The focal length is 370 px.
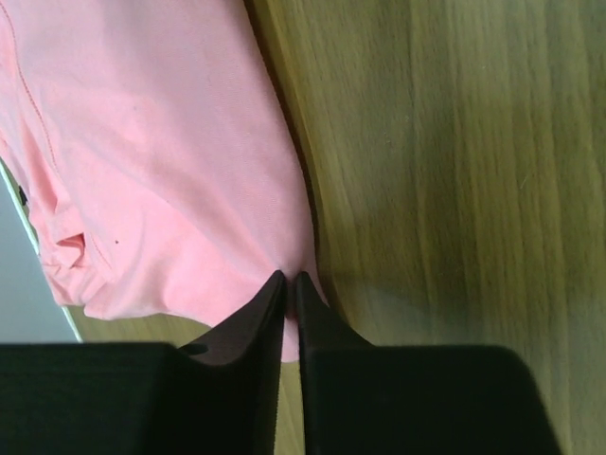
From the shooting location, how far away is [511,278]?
111mm

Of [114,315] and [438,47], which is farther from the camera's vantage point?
[114,315]

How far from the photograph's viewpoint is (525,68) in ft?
0.297

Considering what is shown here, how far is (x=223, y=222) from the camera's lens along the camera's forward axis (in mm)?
164

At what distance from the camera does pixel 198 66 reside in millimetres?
139

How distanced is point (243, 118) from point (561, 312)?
120 mm

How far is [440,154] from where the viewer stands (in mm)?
111

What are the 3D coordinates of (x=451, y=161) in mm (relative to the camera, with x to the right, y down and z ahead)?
(43, -21, 110)

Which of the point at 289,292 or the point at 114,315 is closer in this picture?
the point at 289,292

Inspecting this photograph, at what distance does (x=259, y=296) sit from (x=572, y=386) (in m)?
0.099

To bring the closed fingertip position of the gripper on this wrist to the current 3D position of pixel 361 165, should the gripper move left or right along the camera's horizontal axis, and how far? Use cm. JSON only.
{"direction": "right", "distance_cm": 2.5}

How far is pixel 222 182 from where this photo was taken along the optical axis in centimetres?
15.5

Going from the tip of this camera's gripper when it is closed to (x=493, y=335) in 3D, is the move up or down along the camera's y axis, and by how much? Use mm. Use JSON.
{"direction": "down", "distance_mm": 18}

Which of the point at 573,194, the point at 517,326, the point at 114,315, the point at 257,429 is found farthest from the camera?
the point at 114,315

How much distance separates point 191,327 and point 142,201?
10.0 cm

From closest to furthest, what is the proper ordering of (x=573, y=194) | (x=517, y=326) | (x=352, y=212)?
(x=573, y=194) → (x=517, y=326) → (x=352, y=212)

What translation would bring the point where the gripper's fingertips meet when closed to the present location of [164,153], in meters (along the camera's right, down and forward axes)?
(-0.060, -0.054, 0.023)

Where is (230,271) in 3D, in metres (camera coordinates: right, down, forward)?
(-0.036, 0.019, 0.178)

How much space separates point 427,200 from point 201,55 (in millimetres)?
97

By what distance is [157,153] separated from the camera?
0.176m

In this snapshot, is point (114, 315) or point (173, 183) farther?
point (114, 315)

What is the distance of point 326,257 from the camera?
155mm

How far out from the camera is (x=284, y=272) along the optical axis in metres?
0.147

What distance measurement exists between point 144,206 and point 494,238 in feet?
0.560

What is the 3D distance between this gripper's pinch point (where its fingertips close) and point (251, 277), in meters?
0.026

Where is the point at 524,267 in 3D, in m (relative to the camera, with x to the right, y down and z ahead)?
(0.064, 0.010, 0.108)

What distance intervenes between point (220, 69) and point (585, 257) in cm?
12.9
